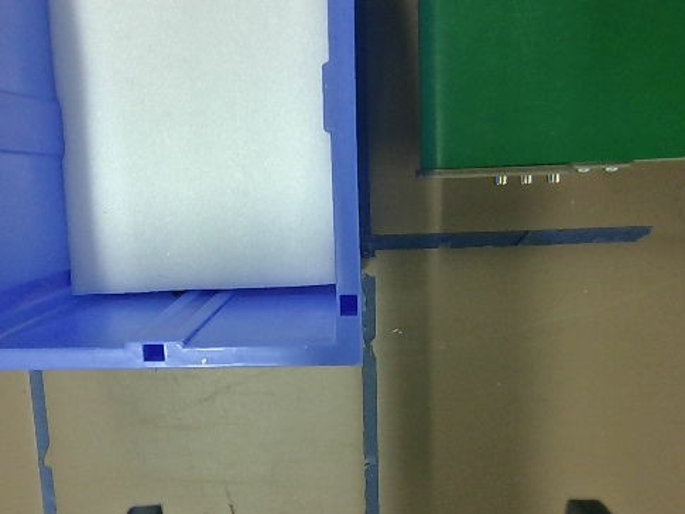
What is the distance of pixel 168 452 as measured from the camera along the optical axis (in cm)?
46.8

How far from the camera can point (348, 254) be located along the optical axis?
0.996 ft

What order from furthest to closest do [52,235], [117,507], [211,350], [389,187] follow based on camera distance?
[117,507], [389,187], [52,235], [211,350]

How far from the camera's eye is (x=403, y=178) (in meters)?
0.43

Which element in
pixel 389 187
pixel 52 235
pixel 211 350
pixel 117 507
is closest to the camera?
pixel 211 350

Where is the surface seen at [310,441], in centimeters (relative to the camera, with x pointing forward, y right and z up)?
(46.2, -2.3, -13.2)

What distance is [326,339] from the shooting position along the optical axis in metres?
0.32

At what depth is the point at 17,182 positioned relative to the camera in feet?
1.17

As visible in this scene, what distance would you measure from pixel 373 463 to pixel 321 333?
17.9 cm

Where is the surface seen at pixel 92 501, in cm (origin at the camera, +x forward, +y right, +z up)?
(47.6, -18.8, -18.4)

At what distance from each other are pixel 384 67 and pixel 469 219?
0.370 feet

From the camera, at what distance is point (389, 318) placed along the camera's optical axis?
44.8cm

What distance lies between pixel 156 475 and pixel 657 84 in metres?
0.41

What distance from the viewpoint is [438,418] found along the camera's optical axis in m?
0.46

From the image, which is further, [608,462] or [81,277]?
[608,462]

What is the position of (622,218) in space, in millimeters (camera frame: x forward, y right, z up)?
(433, 181, 25)

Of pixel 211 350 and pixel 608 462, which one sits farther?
pixel 608 462

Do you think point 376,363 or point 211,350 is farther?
point 376,363

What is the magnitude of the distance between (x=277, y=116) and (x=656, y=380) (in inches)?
12.04

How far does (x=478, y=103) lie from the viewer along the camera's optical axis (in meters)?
0.36

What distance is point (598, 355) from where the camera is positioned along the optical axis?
44.6 centimetres

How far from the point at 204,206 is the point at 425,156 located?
0.14 m

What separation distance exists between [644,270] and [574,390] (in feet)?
0.30
